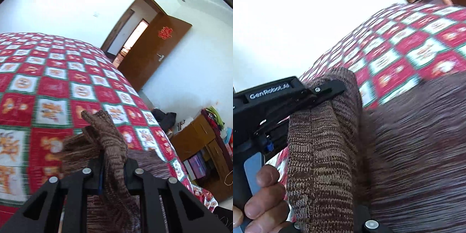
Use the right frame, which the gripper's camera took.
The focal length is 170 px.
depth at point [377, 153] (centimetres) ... 22.3
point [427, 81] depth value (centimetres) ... 25.6
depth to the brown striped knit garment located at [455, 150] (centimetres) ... 14.2
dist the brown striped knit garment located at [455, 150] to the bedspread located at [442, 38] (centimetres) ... 29.0
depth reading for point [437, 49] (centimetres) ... 29.4
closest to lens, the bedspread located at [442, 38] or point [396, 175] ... point [396, 175]
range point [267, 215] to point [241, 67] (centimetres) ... 272.0
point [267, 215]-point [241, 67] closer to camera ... point [267, 215]
